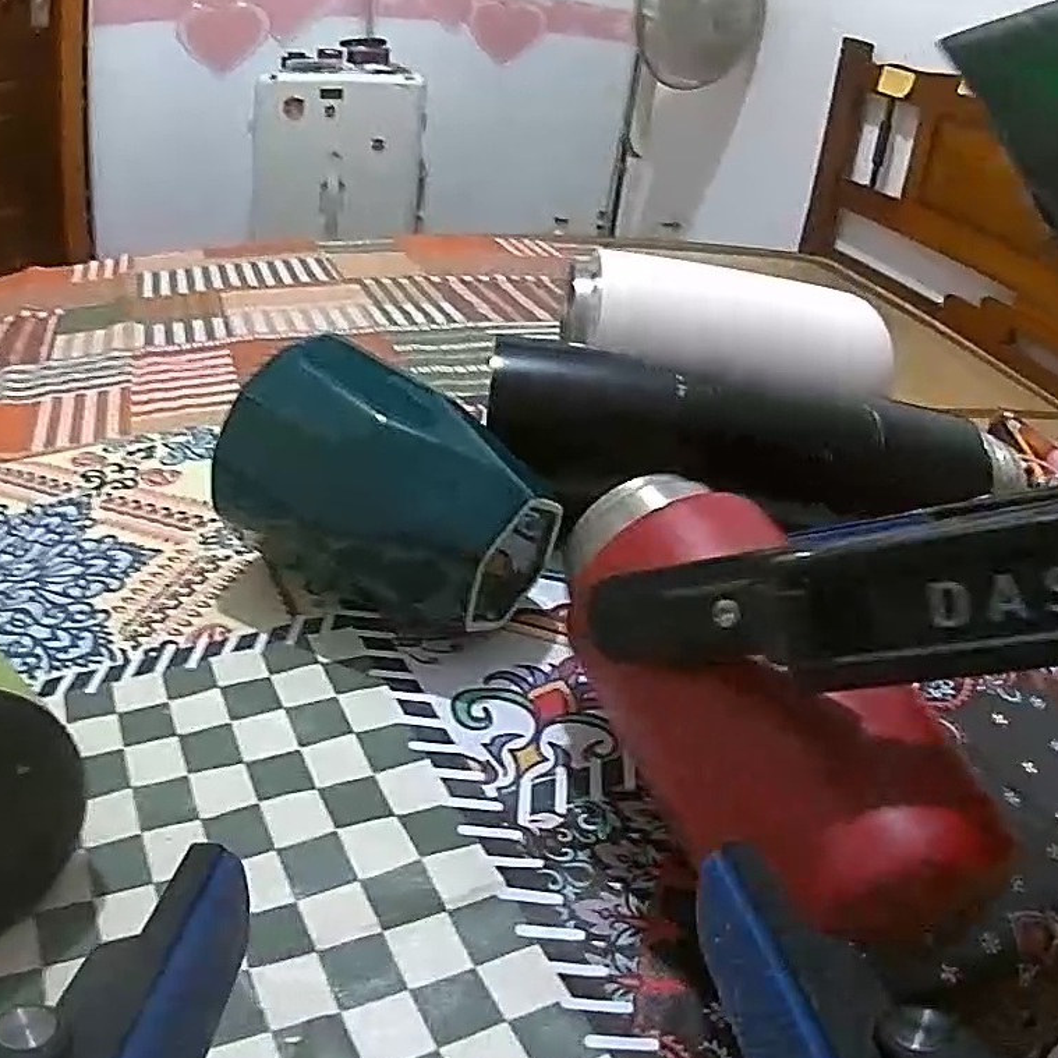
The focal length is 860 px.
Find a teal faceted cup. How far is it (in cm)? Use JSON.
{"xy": [379, 495], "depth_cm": 22.6}
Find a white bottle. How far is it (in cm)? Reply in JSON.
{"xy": [728, 321], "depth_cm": 31.3}
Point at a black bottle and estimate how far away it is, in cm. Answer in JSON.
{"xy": [742, 425], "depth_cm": 27.2}
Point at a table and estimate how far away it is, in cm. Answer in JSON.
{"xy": [338, 300], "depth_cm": 105.1}
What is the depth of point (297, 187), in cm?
163.1
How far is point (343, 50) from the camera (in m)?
1.573
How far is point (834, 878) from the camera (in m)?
0.128
